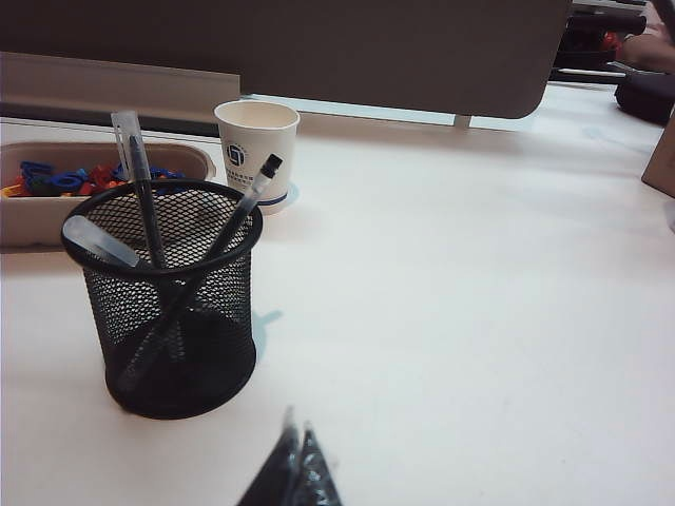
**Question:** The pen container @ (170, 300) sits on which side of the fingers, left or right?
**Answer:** left

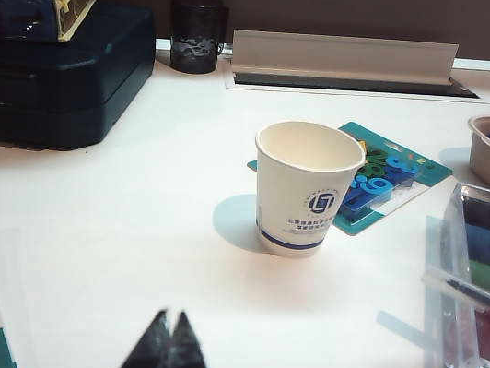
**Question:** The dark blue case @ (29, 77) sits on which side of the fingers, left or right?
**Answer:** left

